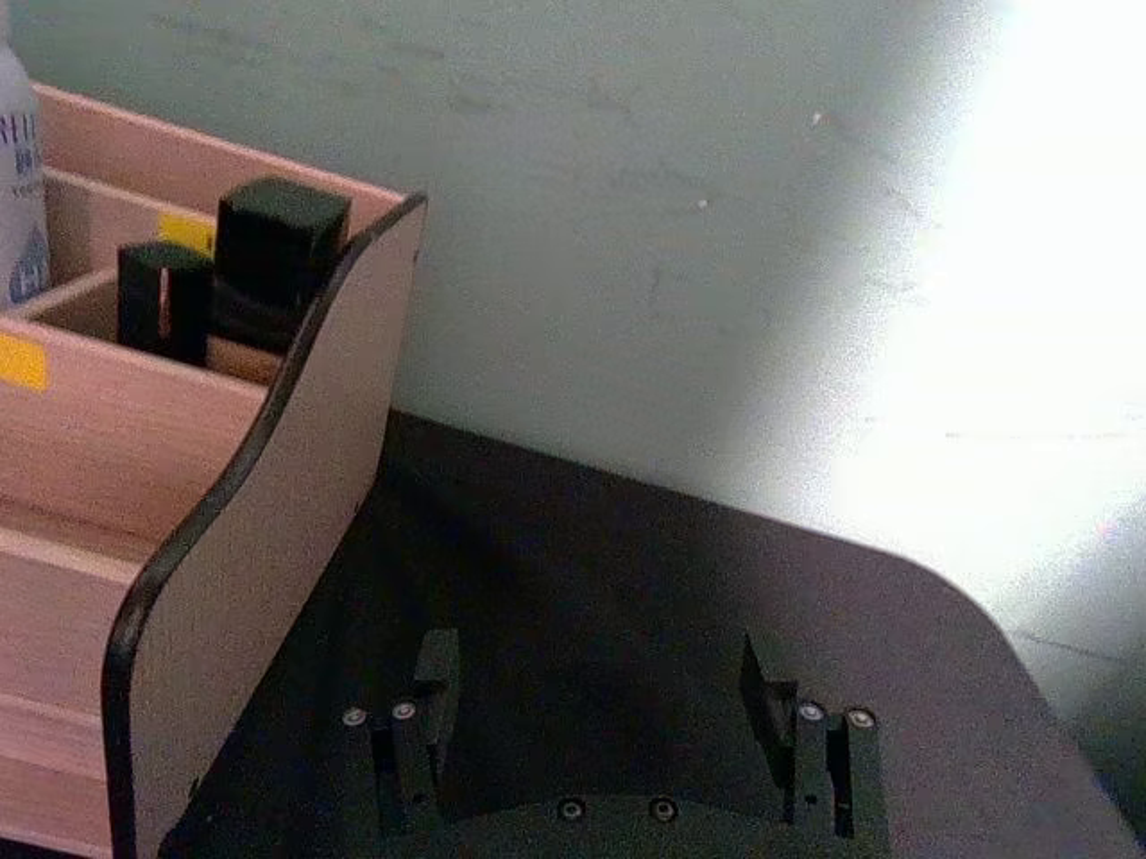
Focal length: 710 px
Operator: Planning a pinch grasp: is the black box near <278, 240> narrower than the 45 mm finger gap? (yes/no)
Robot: yes
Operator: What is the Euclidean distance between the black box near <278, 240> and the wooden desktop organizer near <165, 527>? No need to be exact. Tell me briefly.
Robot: Roughly 91 mm.
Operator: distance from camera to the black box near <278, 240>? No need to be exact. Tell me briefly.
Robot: Close to 189 mm.
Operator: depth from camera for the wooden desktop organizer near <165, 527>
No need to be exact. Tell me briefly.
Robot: Looks like 205 mm.
